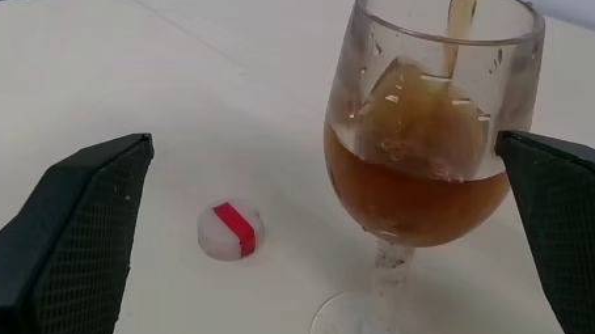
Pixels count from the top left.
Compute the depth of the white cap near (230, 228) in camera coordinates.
It's 30.3 centimeters away.

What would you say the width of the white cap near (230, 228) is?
3.9 centimeters, roughly.

